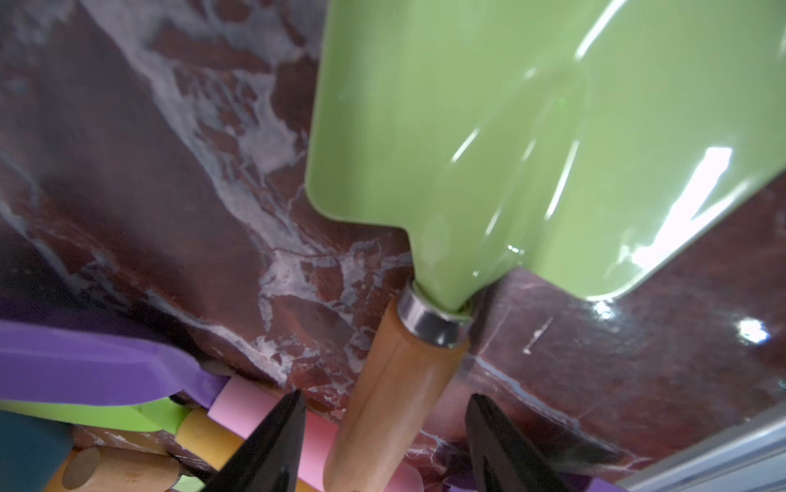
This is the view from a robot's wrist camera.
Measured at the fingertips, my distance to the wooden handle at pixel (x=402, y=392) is 3.2 centimetres.
